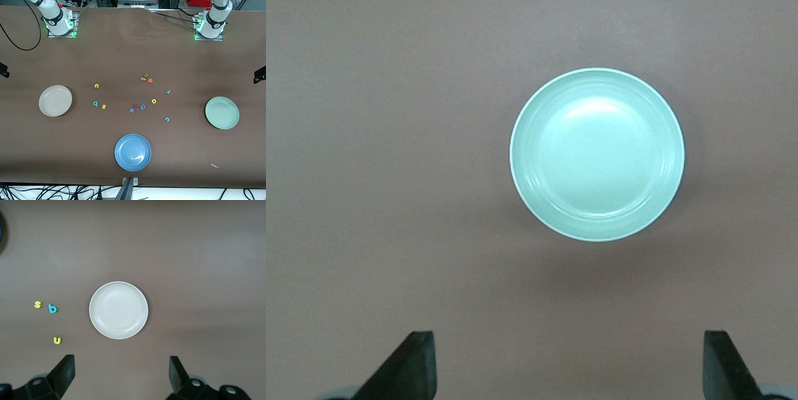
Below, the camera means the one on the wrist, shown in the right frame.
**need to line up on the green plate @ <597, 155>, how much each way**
7 mm to the right; 45 mm up

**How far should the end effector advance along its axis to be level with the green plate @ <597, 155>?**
~374 mm

